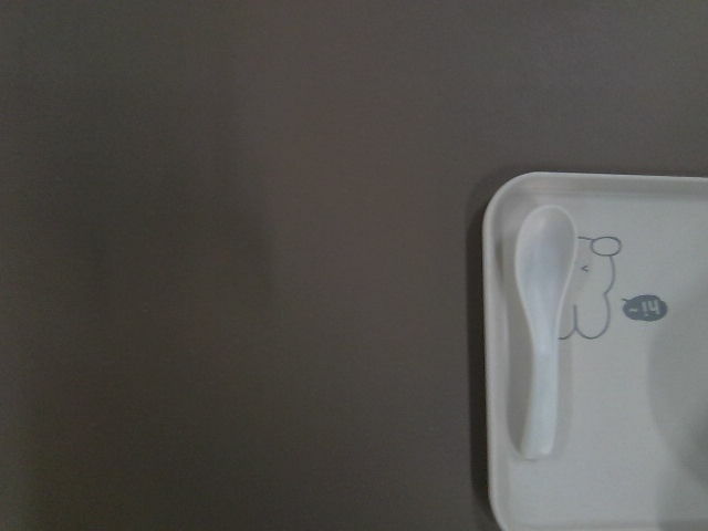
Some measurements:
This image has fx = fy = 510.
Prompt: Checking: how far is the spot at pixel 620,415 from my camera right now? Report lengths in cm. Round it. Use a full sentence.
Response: Looking through the camera, the spot at pixel 620,415 is about 32 centimetres away.

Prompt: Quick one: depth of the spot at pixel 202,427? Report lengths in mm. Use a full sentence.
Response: The distance between the lens and the spot at pixel 202,427 is 312 millimetres.

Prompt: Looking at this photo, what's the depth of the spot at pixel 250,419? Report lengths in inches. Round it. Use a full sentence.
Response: Measured from the camera, the spot at pixel 250,419 is 12 inches away.

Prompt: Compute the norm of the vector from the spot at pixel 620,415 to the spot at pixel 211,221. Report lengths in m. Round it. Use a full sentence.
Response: The estimated distance from the spot at pixel 211,221 to the spot at pixel 620,415 is 0.28 metres.

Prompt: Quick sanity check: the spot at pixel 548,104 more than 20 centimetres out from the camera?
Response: yes

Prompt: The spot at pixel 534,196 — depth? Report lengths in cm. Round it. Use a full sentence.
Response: The distance from the camera to the spot at pixel 534,196 is 33 centimetres.

